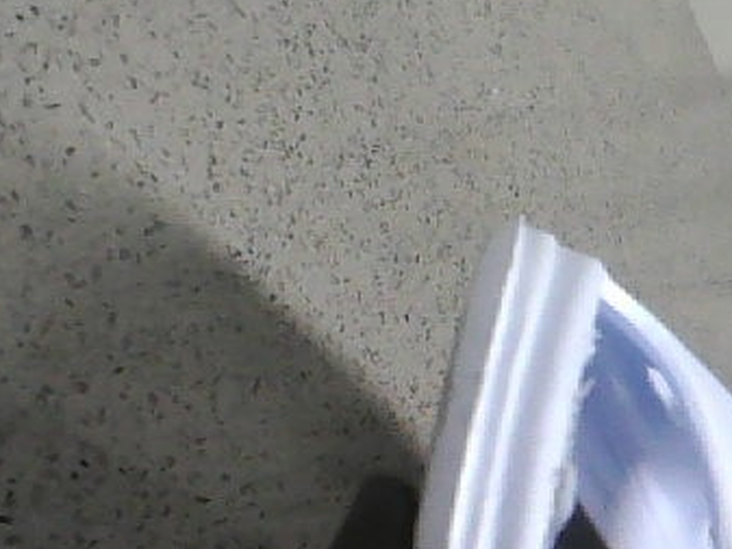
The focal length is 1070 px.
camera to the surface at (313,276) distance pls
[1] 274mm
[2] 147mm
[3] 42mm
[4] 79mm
1
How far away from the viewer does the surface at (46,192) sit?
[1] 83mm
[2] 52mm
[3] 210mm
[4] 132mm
3
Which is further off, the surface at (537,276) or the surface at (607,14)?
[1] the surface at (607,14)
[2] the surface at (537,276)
1
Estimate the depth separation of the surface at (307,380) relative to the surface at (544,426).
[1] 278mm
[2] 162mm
2
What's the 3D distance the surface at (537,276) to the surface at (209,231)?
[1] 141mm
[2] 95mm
1
